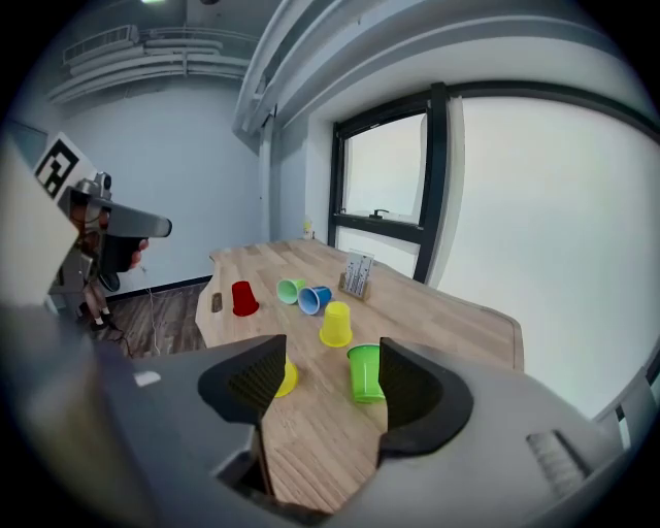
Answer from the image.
Input: Please report the distance between the lens and pixel (206, 334). Give it in cm. Roughly is fine. Tell me briefly.
Output: 28 centimeters.
Input: Pixel (217, 209) farther than pixel (369, 314) by? Give it in cm. Roughly is fine. Tell me briefly.
Output: Something like 119 centimeters.
Input: So how far away from us is pixel (392, 296) in this picture? Give it in cm. Roughly is fine. Tell me briefly.
Output: Maybe 49 centimeters.
Input: please estimate depth for pixel (316, 177)
Give it in cm. Roughly is fine. Tell me briefly.
Output: Around 124 centimeters.
Input: farther from camera: pixel (463, 316) or pixel (286, 141)? Answer in a sentence.
Output: Pixel (286, 141) is deeper.
Input: distance pixel (206, 334) and pixel (316, 177)
Give it in cm. Roughly is fine. Answer in a sentence.
Output: My estimate is 131 centimeters.
